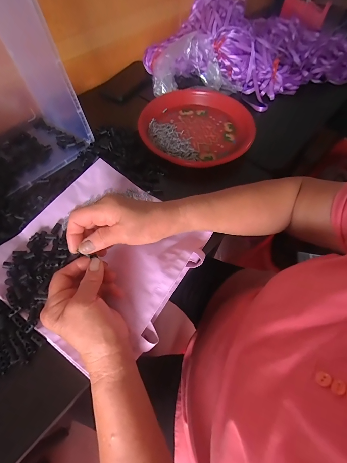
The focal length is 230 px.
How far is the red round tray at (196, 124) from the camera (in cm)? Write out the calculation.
Endpoints: (137, 128), (256, 128)
Physical span ≈ 26.0 cm
Span in the image = 256 - 137 = 119 px
Depth = focal length × physical span / span in the image = 230 × 26.0 / 119 = 50.3 cm
